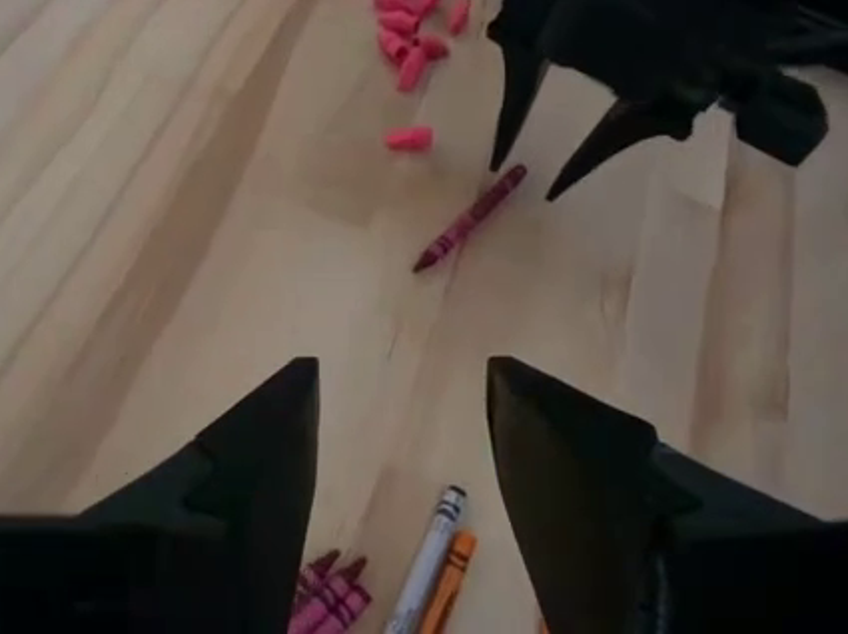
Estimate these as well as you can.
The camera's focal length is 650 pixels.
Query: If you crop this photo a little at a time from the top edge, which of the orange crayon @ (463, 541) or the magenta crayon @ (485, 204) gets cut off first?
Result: the magenta crayon
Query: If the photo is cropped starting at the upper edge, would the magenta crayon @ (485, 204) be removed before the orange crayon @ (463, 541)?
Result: yes
